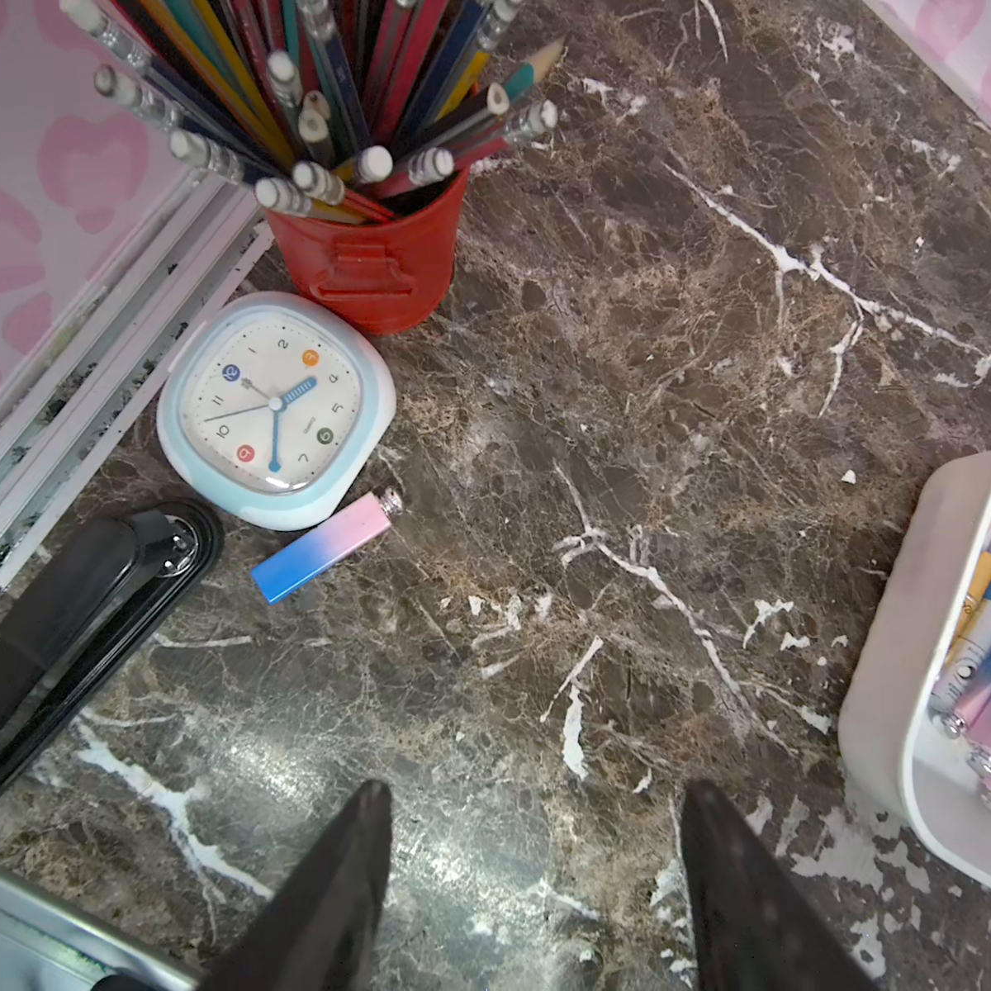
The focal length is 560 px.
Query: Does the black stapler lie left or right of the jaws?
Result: Left.
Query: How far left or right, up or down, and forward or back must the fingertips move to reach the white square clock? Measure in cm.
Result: Move the gripper 12.4 centimeters to the left, 0.1 centimeters up and 19.0 centimeters forward.
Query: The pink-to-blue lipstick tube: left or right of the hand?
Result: left
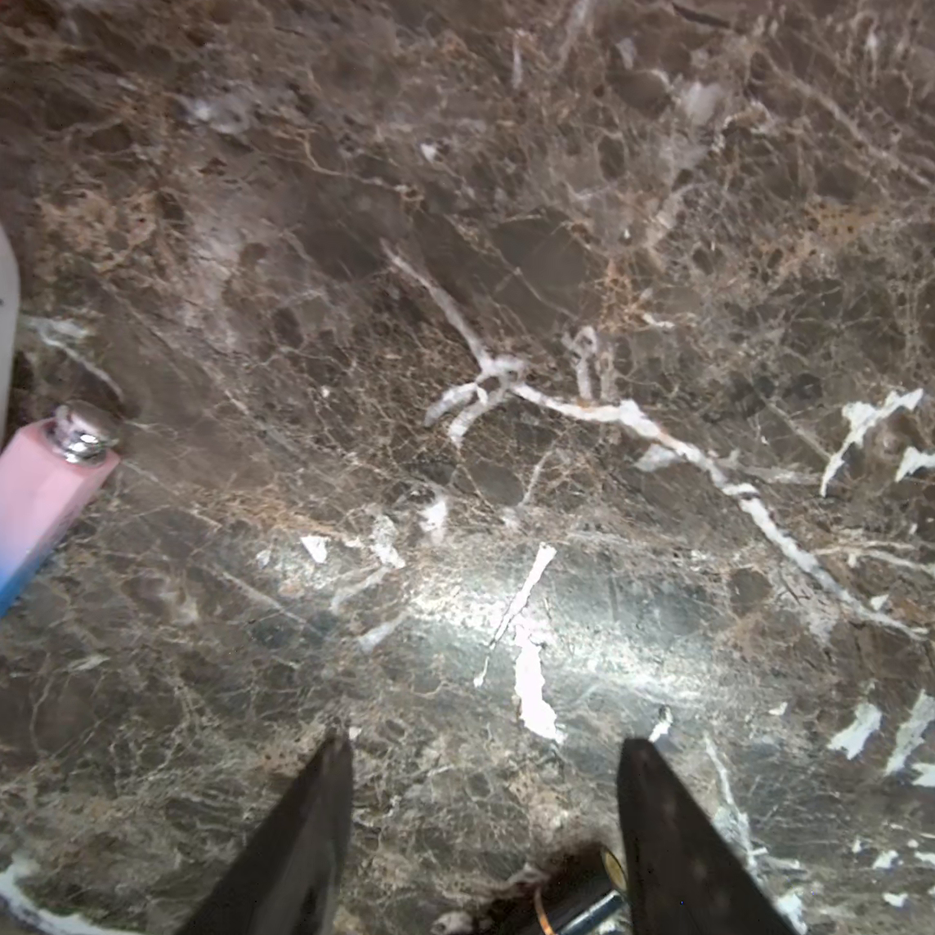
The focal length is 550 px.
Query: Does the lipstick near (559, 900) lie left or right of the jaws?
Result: Right.
